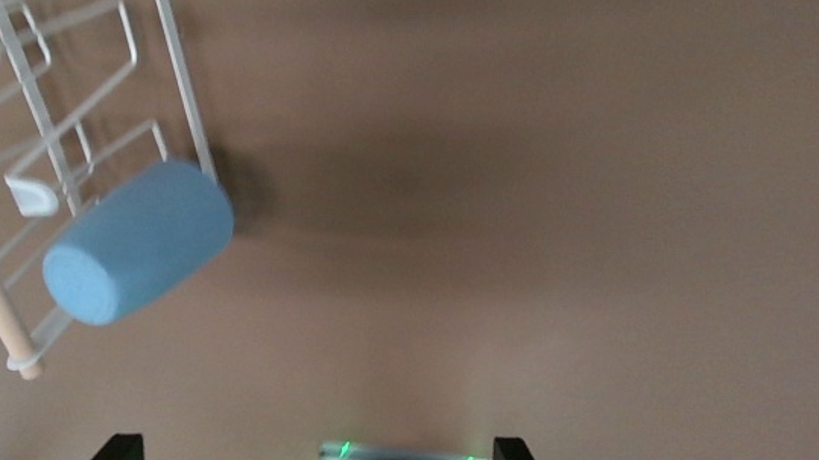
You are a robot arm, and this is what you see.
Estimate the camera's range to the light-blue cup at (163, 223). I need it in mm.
Approx. 368 millimeters
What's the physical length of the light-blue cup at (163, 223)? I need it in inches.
Approx. 5 inches
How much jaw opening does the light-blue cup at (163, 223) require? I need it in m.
Approx. 0.07 meters
